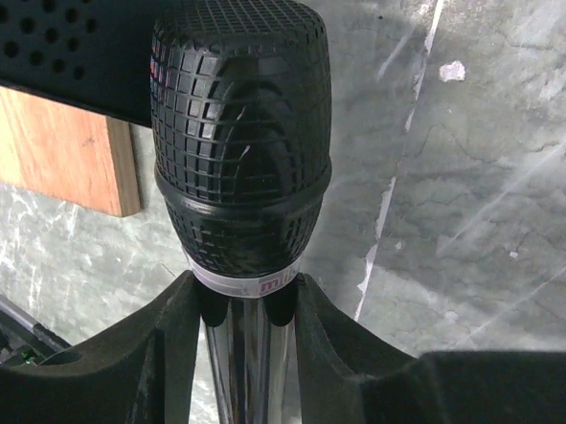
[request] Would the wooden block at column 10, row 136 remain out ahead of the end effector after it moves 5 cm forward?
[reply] Yes
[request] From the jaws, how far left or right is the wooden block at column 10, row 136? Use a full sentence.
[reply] I need to move sideways to line up with the wooden block at column 10, row 136, and the move is 14.8 cm left.
